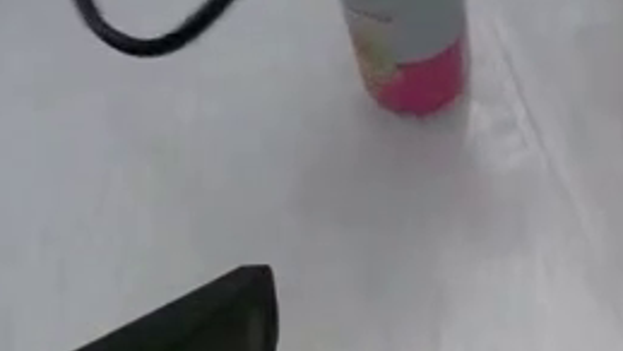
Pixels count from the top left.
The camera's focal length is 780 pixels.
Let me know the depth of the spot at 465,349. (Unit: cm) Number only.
39.0

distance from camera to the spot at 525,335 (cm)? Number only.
38.7

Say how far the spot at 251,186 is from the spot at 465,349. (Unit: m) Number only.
0.153

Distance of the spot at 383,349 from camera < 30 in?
Yes.

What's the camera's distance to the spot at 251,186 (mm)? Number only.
460

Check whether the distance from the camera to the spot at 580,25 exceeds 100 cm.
No.

